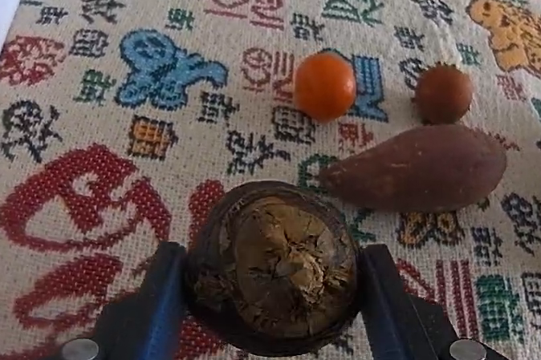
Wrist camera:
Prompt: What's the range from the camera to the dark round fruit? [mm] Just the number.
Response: 94

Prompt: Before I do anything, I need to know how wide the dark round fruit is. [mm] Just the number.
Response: 37

